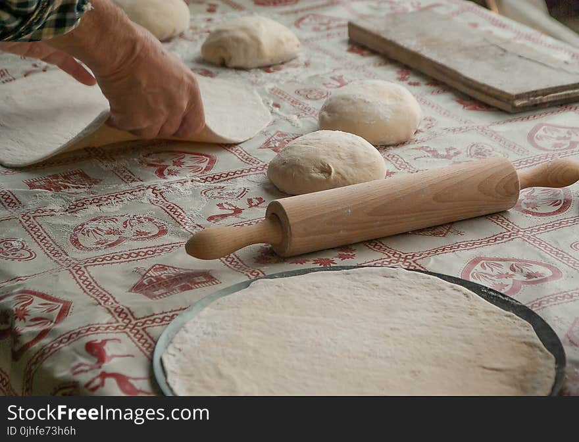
Could you tell me how long the round metal tray is in the real world? Reply in plain English.
Probably 300 mm.
Looking at this photo, what's the depth of the rolled flat dough @ x=356, y=341? Reply in plain English.
Looks like 900 mm.
Between the rolling pin handle @ x=233, y=239 and the rolled flat dough @ x=356, y=341, which object is physically bigger? Reply in plain English.
The rolled flat dough is bigger.
The ball of dough @ x=325, y=163, length end to end? Reply in plain English.
It measures roughly 115 mm.
Distance from the ball of dough @ x=325, y=163 to the round metal tray @ x=475, y=289? Reply in plain English.
Best guess: 248 mm.
